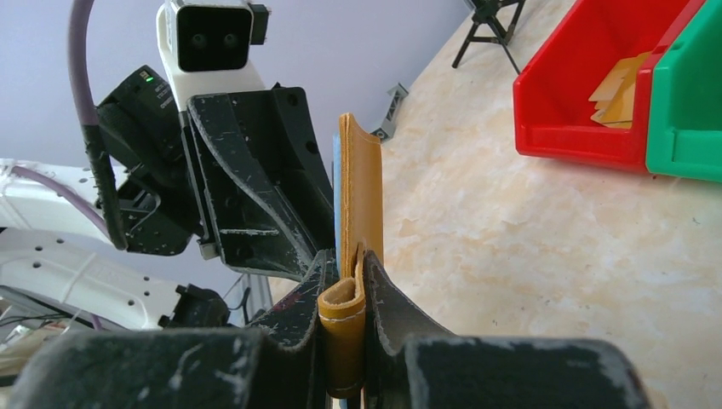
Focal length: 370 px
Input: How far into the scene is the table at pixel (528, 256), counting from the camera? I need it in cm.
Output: Its depth is about 31.1 cm.
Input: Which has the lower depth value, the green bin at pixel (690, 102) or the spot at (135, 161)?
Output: The green bin at pixel (690, 102), it seems.
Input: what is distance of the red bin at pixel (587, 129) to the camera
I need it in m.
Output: 0.284 m from the camera.
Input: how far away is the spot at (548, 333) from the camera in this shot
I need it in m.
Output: Looks like 0.261 m.
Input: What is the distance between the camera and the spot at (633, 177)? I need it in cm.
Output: I'd estimate 28.2 cm.
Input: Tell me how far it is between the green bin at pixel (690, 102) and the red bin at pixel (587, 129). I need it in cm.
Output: 6.3 cm
